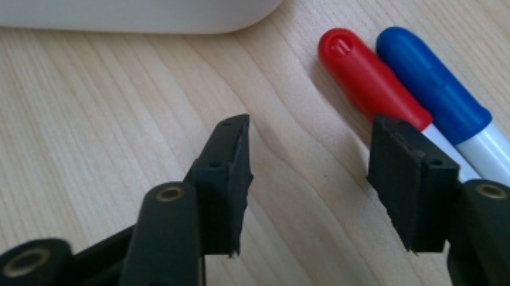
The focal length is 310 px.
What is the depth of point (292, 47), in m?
0.122
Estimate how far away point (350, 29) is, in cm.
12.5
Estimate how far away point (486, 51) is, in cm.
12.5
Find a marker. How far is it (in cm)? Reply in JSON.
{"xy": [462, 119], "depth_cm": 10.3}
